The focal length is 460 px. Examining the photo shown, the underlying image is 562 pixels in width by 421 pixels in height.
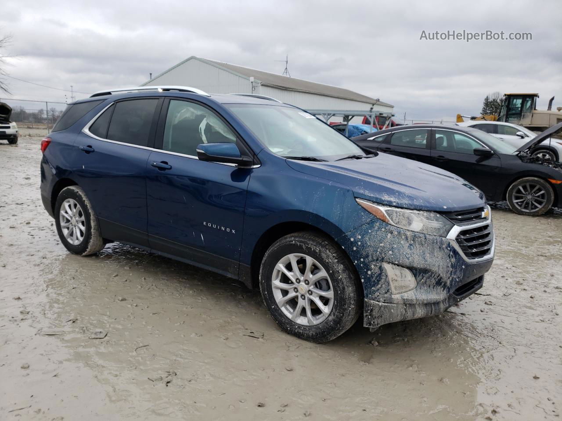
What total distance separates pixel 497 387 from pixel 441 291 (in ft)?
2.19

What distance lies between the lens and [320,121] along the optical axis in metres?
4.77

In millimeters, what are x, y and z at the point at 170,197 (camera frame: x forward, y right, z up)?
(3949, -952, 115)

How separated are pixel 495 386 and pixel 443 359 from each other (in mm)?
390

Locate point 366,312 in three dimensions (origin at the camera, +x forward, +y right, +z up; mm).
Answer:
(3068, 570, -684)

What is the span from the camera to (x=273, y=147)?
3.70 meters

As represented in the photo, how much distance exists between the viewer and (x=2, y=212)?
23.2 feet

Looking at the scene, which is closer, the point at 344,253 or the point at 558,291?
the point at 344,253

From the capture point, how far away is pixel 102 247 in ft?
16.3

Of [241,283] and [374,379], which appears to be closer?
[374,379]

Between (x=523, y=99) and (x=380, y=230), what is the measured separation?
24154 mm

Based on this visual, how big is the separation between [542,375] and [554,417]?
0.48 metres

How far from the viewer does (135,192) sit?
423cm

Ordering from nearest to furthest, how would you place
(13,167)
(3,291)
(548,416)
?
(548,416) < (3,291) < (13,167)

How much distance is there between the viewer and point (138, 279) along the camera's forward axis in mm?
4492

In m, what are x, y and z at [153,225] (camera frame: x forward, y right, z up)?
(4.14, -1.15, -0.14)

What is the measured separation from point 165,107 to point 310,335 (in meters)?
2.43

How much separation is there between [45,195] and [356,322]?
374 cm

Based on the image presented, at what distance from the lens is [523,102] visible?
2334cm

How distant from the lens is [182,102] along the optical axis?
4156 mm

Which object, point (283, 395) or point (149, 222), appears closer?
point (283, 395)

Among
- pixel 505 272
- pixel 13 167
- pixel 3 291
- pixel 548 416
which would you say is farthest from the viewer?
pixel 13 167

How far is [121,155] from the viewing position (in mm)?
4363
